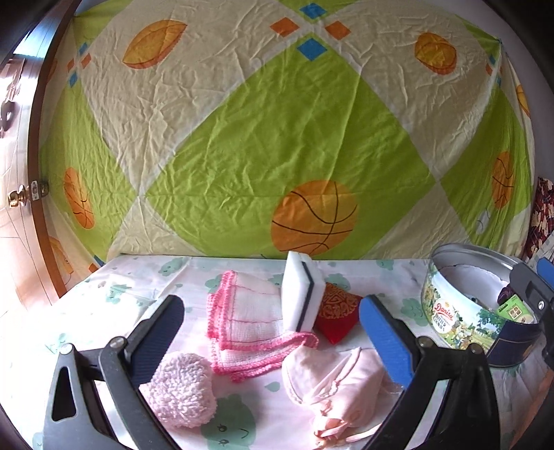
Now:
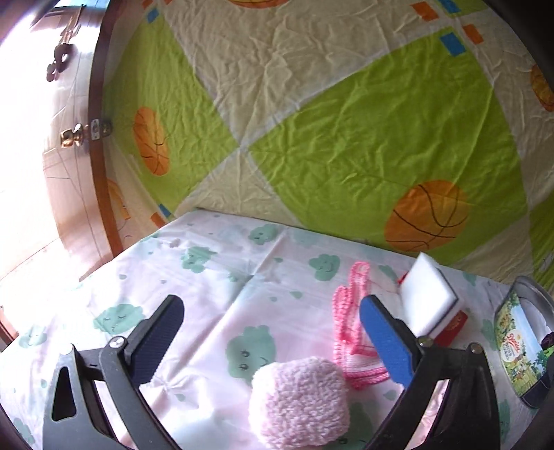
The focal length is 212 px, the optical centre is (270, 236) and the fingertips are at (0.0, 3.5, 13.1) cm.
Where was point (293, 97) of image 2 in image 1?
[170, 145]
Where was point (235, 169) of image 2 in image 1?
[139, 215]
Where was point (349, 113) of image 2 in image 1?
[214, 146]
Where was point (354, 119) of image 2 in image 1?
[219, 151]
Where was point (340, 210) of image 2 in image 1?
[225, 232]
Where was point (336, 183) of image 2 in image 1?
[216, 209]
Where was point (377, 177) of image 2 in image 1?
[248, 196]
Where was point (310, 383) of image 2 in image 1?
[174, 369]
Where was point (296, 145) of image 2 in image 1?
[178, 185]
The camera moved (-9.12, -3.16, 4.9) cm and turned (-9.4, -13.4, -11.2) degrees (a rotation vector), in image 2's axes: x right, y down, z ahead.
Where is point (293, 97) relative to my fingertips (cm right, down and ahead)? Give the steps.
Match in image 1: (170, 145)
Lens distortion: too large to triangulate
Estimated depth ≈ 24.8 cm
Right of the camera ≈ 3.1 cm
Down from the camera ≈ -19.3 cm
Offset = (right, down, depth) - fingertips = (3.1, -19.3, 24.8) - (0.0, 3.5, 13.1) = (3.1, -22.8, 11.7) cm
If I closed now, would that point be between the fingertips? no
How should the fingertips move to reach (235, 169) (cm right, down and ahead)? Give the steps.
Match in image 1: (139, 215)
Lens distortion: too large to triangulate
Estimated depth ≈ 34.1 cm
Right of the camera ≈ -5.9 cm
Down from the camera ≈ -11.3 cm
Offset = (right, down, depth) - fingertips = (-5.9, -11.3, 34.1) - (0.0, 3.5, 13.1) = (-5.9, -14.8, 21.0) cm
If I closed now, would that point be between the fingertips? no
